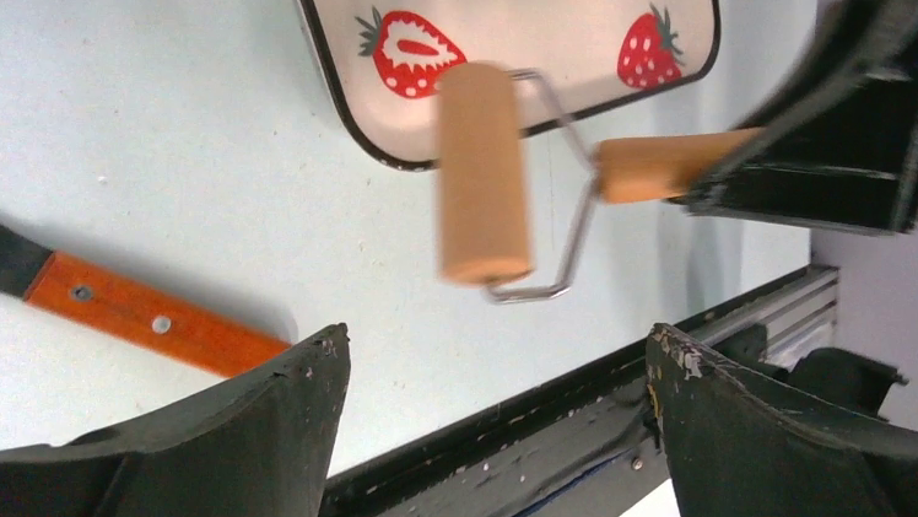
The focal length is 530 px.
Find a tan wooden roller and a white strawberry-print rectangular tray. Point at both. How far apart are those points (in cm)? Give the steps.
Tan wooden roller: pixel (481, 190), depth ≈ 21.7 cm
White strawberry-print rectangular tray: pixel (615, 33), depth ≈ 39.3 cm
Offset in the image plane ≈ 17.2 cm
Depth offset = 39.3 − 21.7 = 17.6 cm
Total distance = √(offset in the image plane² + depth offset²) = √(17.2² + 17.6²) = 24.6 cm
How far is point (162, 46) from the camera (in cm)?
22.4
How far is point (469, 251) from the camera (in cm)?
21.1
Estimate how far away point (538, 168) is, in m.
0.36
